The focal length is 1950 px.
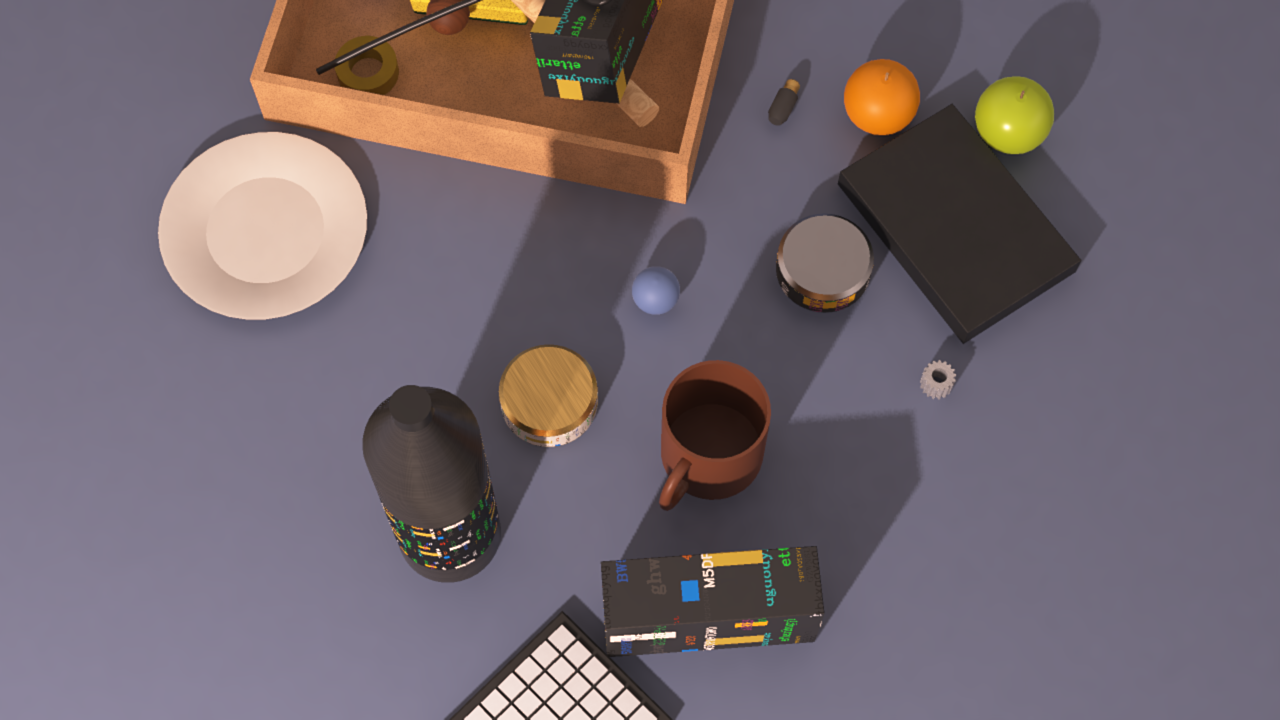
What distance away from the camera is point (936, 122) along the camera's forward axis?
1.78m

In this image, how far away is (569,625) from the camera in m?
1.62

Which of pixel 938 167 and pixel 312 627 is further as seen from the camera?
pixel 938 167

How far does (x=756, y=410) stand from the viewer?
5.426 feet

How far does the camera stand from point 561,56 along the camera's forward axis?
1.67 meters

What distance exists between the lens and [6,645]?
1624mm

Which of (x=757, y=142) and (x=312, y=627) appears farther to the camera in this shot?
(x=757, y=142)

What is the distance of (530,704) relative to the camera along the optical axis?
62.56 inches

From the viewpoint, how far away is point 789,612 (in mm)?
1538

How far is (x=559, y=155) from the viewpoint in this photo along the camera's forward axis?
174.4cm

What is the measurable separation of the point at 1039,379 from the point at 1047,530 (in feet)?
0.45

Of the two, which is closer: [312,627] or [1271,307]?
[312,627]

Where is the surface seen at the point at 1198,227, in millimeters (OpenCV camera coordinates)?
(508, -120, 1770)

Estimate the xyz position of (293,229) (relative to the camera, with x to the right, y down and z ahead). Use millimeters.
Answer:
(-314, -118, 1763)

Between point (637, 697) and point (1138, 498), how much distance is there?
0.47m

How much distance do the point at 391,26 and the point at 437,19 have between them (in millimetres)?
85

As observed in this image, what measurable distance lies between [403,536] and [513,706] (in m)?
0.17
